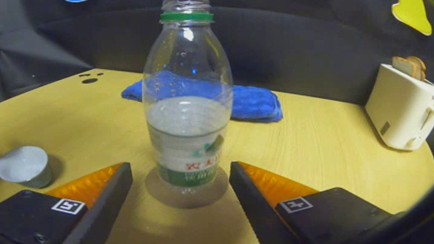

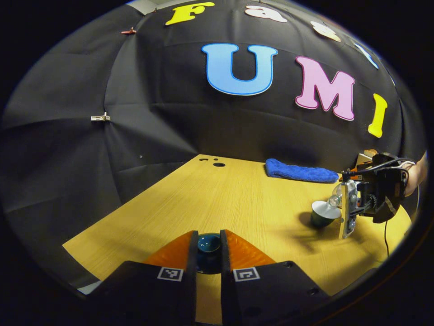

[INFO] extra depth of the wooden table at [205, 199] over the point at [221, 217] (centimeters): 7.7
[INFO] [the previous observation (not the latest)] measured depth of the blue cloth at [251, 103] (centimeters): 36.6
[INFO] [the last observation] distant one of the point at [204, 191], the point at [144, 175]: point at [144, 175]
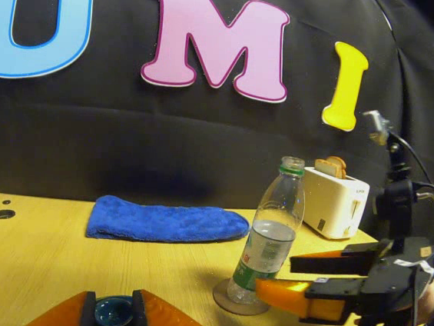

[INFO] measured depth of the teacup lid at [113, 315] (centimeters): 9.9
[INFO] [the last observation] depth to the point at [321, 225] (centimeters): 62.6
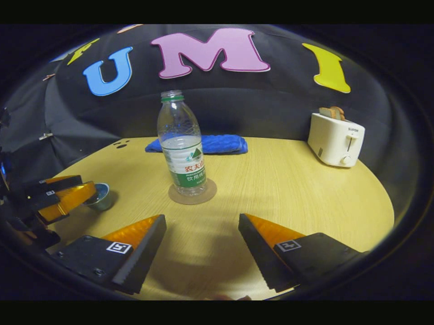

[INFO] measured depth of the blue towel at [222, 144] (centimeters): 43.2
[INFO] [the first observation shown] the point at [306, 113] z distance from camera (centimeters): 39.6
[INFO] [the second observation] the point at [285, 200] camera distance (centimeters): 39.8
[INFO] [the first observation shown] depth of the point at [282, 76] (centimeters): 48.2
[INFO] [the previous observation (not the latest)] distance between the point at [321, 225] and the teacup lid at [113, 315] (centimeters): 63.9
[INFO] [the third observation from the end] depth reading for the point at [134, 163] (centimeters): 68.7
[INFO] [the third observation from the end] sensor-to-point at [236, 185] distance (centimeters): 49.0
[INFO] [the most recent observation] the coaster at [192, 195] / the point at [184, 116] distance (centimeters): 15.7
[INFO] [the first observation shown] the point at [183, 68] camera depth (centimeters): 11.0
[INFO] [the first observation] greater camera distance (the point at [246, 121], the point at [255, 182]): point at [246, 121]
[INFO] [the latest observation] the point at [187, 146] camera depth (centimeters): 18.6
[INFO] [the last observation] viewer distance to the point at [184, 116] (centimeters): 17.2
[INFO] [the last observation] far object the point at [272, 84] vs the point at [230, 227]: point at [272, 84]
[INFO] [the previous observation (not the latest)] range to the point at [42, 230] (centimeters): 40.8
